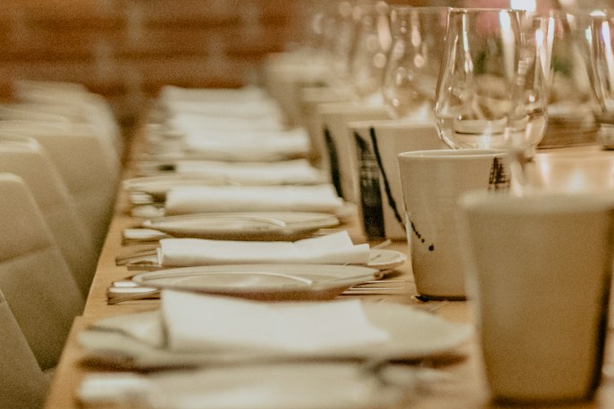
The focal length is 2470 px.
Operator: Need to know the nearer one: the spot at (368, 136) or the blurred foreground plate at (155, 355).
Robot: blurred foreground plate at (155, 355)
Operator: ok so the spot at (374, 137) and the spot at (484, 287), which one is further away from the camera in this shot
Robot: spot at (374, 137)
